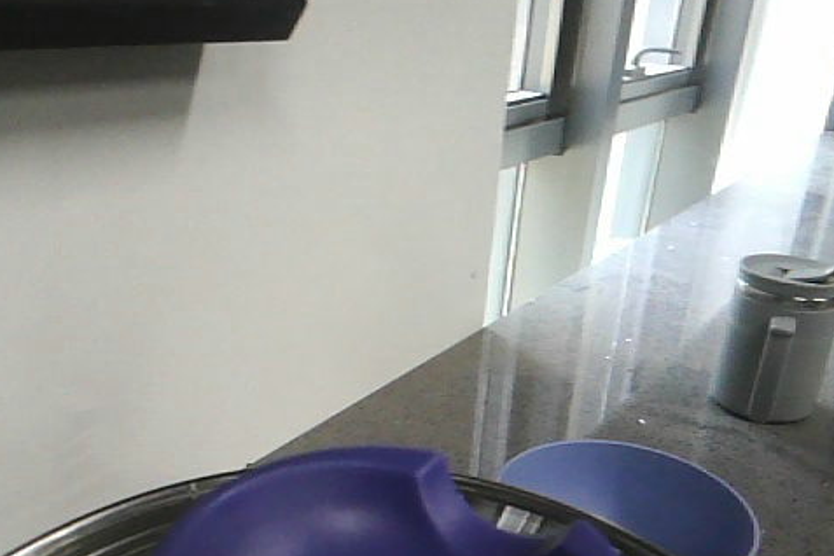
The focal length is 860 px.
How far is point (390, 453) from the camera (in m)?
0.126
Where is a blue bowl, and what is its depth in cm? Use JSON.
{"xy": [649, 492], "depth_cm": 55.4}
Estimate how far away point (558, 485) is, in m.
0.548
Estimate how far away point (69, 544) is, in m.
0.171
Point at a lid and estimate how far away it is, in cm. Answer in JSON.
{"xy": [789, 277], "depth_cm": 70.0}
